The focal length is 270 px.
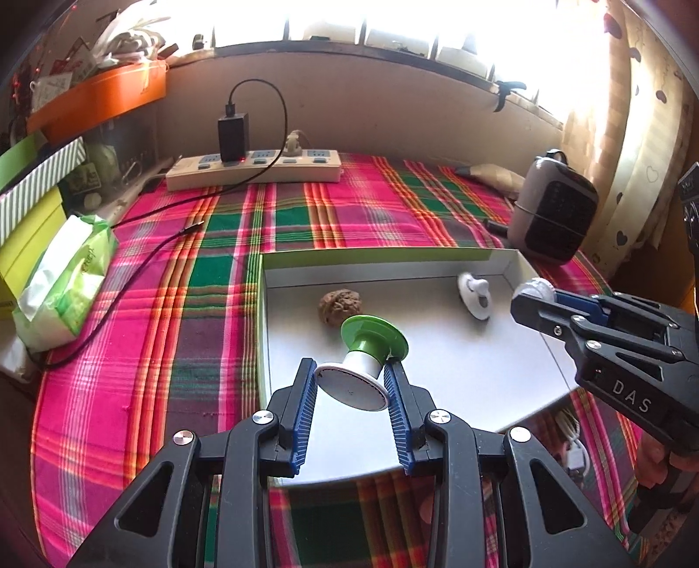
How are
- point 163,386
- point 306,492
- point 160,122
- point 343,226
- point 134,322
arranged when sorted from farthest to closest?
1. point 160,122
2. point 343,226
3. point 134,322
4. point 163,386
5. point 306,492

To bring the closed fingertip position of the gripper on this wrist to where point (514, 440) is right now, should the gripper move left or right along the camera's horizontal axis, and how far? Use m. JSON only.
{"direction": "right", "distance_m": 0.049}

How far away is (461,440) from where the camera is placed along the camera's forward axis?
2.54 inches

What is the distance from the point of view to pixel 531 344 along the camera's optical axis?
19.8 cm

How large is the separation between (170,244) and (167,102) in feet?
1.197

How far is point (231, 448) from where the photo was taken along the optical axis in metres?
0.061

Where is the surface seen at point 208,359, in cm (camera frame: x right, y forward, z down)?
(-9.3, 15.7, 4.1)

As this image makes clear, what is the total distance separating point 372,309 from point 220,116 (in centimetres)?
46.5

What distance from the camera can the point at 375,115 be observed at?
16.69 inches

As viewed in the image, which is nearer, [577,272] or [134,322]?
[134,322]

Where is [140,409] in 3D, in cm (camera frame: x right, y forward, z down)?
(-13.4, 12.3, 7.2)

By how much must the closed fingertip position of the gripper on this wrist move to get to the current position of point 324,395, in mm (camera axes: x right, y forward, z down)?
(-14, 23, 24)

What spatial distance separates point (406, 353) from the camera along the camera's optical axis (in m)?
0.118

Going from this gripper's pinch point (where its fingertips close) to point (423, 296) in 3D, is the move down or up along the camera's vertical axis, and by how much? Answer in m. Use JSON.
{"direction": "up", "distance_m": 0.036}

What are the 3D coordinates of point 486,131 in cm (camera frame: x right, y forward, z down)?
(29.6, 44.6, -35.7)

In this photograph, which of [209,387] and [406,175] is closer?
[209,387]

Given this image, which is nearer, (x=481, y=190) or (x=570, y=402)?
(x=570, y=402)

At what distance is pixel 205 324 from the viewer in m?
0.175

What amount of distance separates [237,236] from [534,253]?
0.348m

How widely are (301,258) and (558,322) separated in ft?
0.555

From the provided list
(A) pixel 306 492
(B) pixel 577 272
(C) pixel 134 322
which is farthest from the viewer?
(B) pixel 577 272

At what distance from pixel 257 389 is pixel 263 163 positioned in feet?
0.971

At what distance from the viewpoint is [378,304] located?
20.5 centimetres

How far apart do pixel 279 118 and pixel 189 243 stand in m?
0.330

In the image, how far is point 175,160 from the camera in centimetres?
40.5

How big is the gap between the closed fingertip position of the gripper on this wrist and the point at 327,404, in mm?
37

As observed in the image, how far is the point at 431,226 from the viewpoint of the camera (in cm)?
30.1
